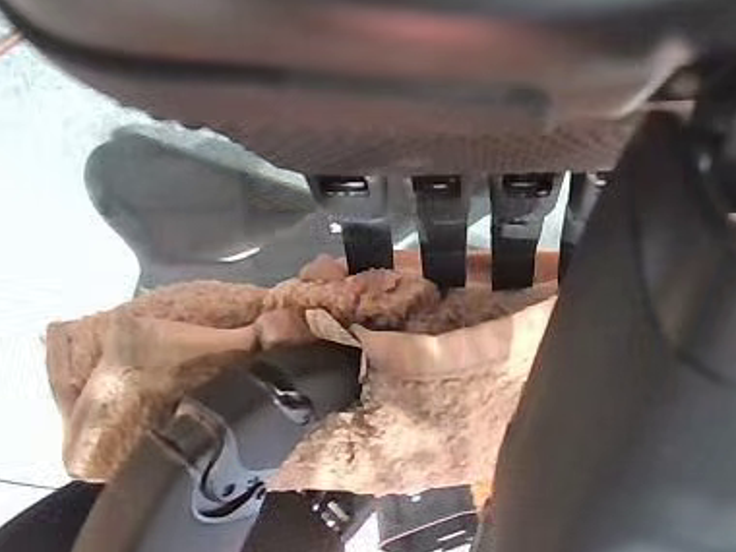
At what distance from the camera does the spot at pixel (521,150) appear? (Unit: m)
about 0.077 m
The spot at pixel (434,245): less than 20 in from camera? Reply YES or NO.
YES
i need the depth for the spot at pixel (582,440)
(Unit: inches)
about 2.6 in
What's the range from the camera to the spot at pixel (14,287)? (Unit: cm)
about 92.0 cm
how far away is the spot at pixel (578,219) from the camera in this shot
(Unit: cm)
about 13.2 cm
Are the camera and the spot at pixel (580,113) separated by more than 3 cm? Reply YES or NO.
YES
